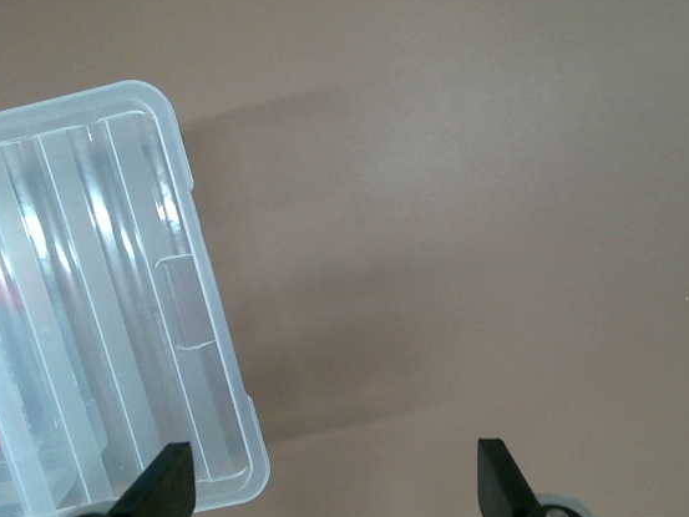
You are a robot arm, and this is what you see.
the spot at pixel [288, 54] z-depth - 58.0 cm
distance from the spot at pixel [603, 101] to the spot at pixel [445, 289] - 29.1 cm
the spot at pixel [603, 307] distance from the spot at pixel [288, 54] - 49.3 cm
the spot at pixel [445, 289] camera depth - 59.5 cm
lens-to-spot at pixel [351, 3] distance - 56.8 cm
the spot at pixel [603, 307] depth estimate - 58.2 cm
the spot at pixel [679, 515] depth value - 60.3 cm
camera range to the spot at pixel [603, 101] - 55.7 cm
